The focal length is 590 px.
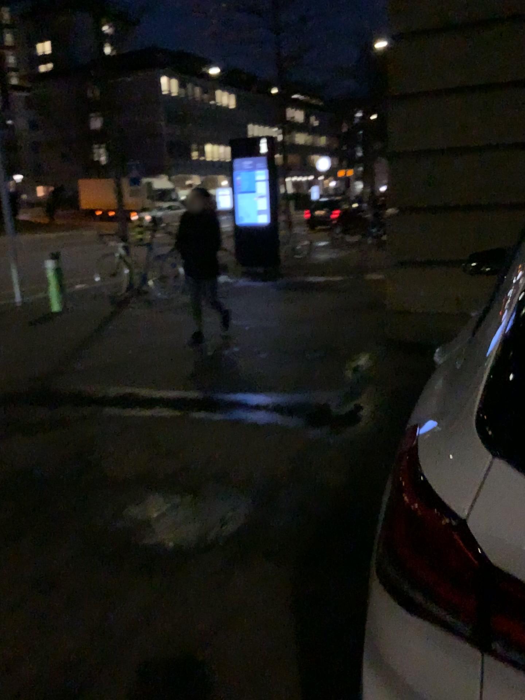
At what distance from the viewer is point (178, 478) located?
3.13 meters

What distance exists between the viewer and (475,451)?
0.84m

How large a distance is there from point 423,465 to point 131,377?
13.6ft

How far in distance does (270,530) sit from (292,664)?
787 millimetres

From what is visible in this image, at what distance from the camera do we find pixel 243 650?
193 cm

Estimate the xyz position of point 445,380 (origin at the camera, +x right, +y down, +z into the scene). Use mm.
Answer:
(360, 74, 1146)

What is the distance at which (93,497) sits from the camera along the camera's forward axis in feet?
9.63

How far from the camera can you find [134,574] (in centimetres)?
234

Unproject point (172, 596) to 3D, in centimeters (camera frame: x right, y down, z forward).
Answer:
(-34, 96, 221)

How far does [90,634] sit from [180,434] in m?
1.74

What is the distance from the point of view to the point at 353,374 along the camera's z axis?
4.78m

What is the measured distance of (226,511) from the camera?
2799 millimetres

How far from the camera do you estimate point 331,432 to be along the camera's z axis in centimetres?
375

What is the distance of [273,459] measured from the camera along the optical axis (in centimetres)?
336

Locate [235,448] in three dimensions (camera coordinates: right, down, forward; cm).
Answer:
(-16, 64, 351)
